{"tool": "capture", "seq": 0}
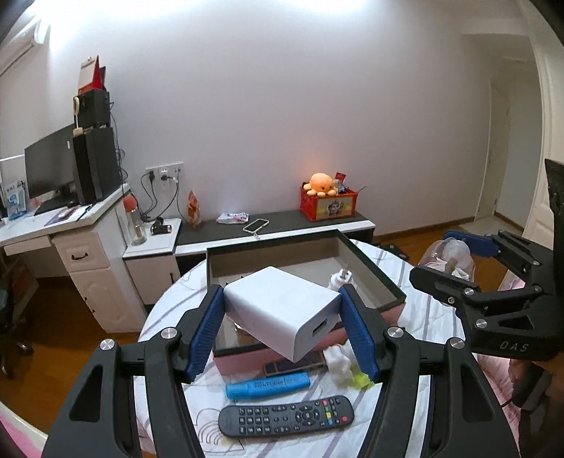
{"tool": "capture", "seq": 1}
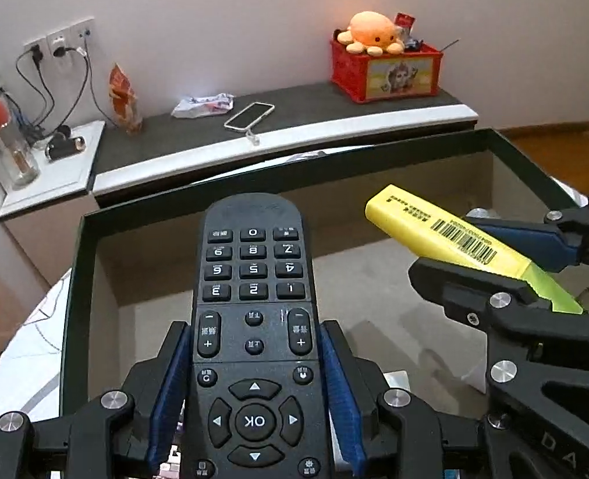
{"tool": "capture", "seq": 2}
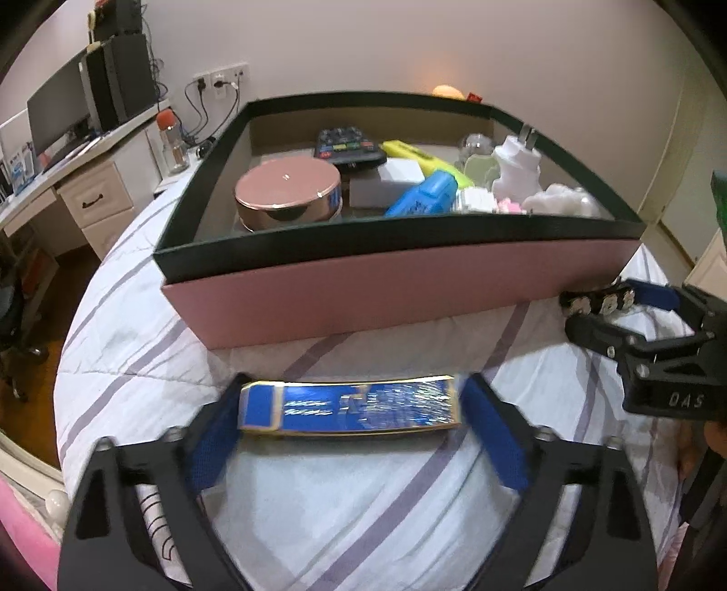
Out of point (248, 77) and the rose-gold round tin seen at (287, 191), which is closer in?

Weighing point (248, 77) against the rose-gold round tin seen at (287, 191) for camera distance, the nearer is the rose-gold round tin seen at (287, 191).

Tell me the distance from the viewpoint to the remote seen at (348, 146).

Along the camera's viewing axis, the remote seen at (348, 146) is 158 mm out.

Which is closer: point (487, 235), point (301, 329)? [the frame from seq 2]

From the camera's viewpoint, the closer of point (487, 235) and point (301, 329) is point (487, 235).

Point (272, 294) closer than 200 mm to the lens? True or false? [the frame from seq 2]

true

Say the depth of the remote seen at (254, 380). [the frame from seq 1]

The photo places the remote seen at (254, 380) at a depth of 97 mm.

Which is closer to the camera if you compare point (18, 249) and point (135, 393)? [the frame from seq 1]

Of the two, point (18, 249) and point (135, 393), the one nearest the camera is point (135, 393).

